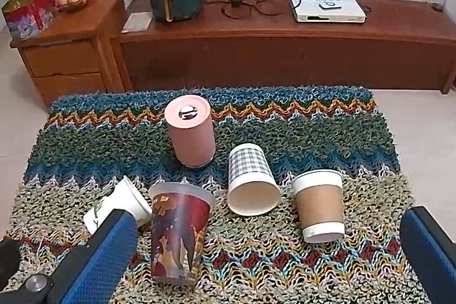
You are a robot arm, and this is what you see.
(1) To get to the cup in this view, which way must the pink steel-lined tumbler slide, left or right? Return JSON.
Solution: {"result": "right"}
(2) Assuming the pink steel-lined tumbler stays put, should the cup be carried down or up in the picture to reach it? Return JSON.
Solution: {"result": "up"}
